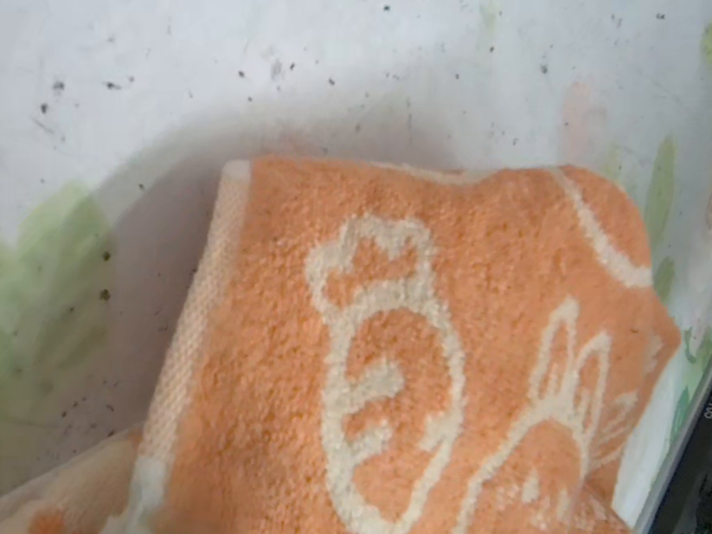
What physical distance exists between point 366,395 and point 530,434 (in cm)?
5.1

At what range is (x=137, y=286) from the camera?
0.12 meters

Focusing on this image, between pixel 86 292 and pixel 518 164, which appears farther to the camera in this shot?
pixel 518 164

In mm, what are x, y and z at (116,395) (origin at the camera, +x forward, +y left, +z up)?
(115, 51, -26)

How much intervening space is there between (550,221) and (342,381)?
6.5 cm

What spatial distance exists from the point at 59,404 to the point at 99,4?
0.07m

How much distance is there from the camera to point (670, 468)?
39.0 centimetres

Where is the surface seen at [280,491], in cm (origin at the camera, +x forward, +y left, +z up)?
(10.8, 1.5, -3.9)

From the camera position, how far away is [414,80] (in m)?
0.18

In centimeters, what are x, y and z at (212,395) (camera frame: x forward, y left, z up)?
(10.1, 2.6, -2.1)

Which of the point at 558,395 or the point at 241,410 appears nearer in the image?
the point at 241,410

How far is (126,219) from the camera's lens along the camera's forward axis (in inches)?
4.44

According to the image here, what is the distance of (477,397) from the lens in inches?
5.55

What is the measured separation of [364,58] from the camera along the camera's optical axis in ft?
0.52

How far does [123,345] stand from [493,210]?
0.09 metres

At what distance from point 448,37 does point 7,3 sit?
130 mm

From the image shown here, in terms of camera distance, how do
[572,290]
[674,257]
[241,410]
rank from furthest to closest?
[674,257] → [572,290] → [241,410]

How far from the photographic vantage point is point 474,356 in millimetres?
139

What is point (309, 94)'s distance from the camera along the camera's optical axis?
0.479 ft

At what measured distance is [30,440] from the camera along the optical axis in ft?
0.34

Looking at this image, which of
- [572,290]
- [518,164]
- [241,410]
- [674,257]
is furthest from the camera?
[674,257]

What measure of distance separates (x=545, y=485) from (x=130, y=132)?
125mm
